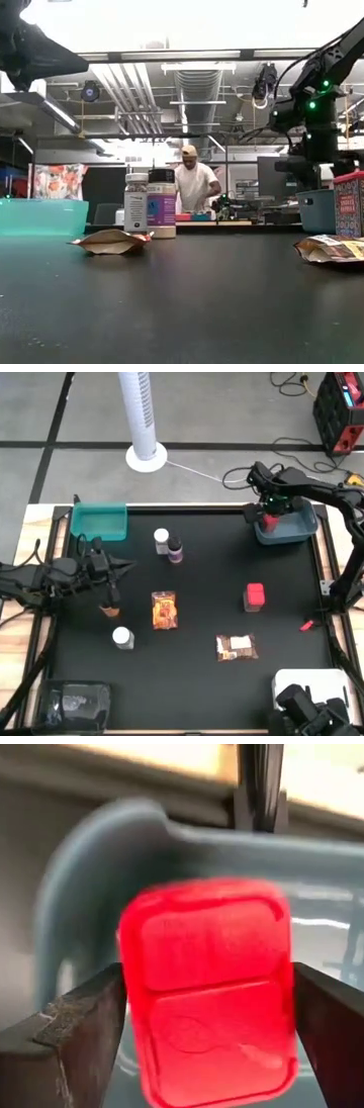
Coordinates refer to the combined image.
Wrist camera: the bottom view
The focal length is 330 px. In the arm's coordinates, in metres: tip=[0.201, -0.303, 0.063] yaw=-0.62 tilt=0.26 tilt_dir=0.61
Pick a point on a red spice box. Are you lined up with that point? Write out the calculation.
Red spice box: pixel (208, 992)
Going straight down, the gripper lands at: (215, 979)
Offset right in the image ≈ -0.004 m
Offset up in the image ≈ 0.001 m
Image right, in the arm's axes = (cos(yaw), sin(yaw)) = (cos(-0.62), sin(-0.62)) = (0.814, -0.581)
Image up, in the arm's axes = (-sin(yaw), cos(yaw)) = (0.581, 0.814)
Move = offset right × image right + offset up × image up = -0.004 × (0.814, -0.581) + 0.001 × (0.581, 0.814) = (-0.003, 0.003) m
Target = tip + move = (0.201, -0.303) + (-0.003, 0.003) = (0.198, -0.300) m
Length of the move = √((-0.003)² + 0.003²) = 0.004 m
Lined up (within 0.02 m)? 0.004 < 0.02, so yes
